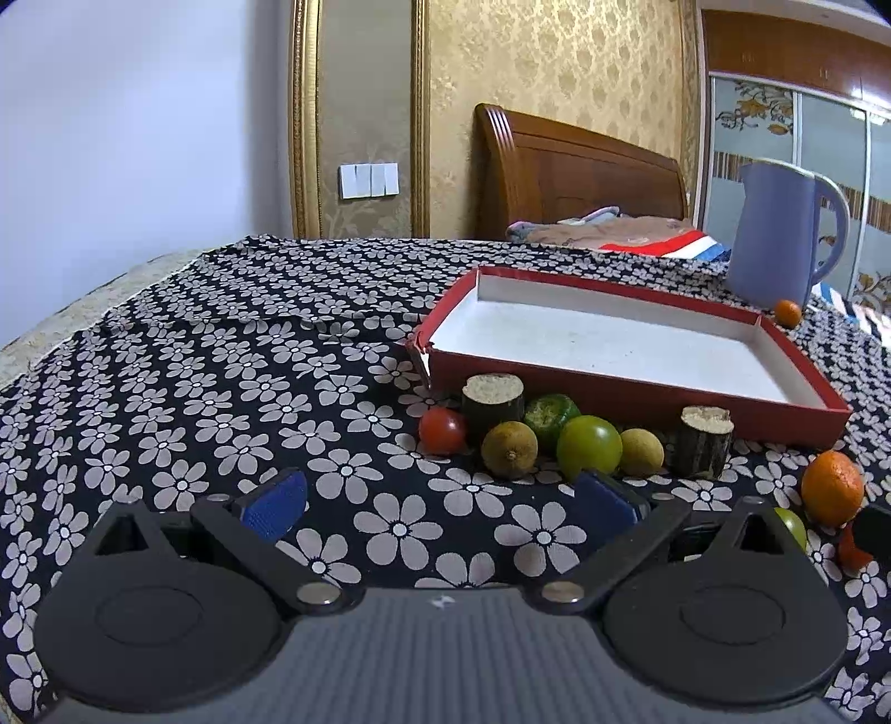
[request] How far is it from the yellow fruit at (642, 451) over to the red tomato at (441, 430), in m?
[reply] 0.11
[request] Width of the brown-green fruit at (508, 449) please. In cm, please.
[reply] 3
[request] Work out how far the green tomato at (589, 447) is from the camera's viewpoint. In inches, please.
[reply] 7
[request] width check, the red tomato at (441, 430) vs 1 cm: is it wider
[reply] Yep.
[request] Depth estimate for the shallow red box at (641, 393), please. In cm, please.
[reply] 22
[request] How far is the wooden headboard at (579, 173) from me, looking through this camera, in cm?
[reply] 148
